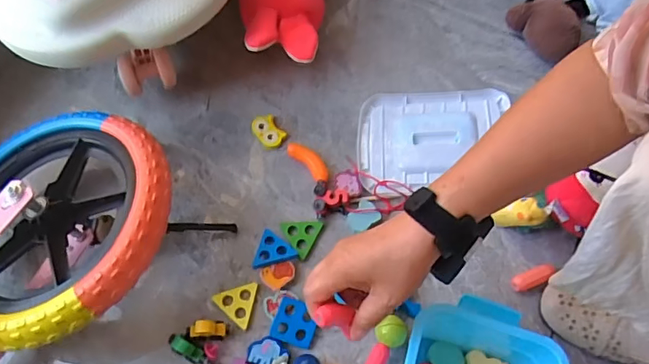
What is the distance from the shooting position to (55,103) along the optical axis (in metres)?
0.66

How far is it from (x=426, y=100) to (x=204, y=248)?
1.137 ft

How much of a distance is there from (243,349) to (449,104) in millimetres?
401

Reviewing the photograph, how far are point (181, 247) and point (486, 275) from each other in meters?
0.36

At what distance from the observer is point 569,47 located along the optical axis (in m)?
0.66

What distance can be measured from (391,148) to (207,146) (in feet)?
0.79

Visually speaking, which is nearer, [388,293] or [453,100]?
[388,293]

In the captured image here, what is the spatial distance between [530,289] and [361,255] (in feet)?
0.93

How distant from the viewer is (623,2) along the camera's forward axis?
0.68 meters

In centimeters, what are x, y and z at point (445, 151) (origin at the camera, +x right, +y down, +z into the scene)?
(15.1, -3.9, 60.7)

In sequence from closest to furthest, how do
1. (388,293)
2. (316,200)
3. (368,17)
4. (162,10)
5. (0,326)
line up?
(388,293) < (0,326) < (162,10) < (316,200) < (368,17)

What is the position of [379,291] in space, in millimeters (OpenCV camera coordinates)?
(44, 88, 389)

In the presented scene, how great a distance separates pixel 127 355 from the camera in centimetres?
52.4

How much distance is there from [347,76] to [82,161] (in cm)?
36.2

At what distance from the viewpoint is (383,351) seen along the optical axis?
526 mm

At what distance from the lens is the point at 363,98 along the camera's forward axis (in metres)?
0.68

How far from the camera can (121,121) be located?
52.5 cm

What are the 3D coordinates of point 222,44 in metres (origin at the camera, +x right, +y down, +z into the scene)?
(-0.146, -0.199, 0.702)

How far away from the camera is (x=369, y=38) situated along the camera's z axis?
2.381 feet

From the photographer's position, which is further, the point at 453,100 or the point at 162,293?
the point at 453,100

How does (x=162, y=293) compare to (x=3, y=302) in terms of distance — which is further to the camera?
(x=162, y=293)

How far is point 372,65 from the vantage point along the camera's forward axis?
0.71 metres

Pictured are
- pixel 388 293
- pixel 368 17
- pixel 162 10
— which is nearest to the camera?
pixel 388 293
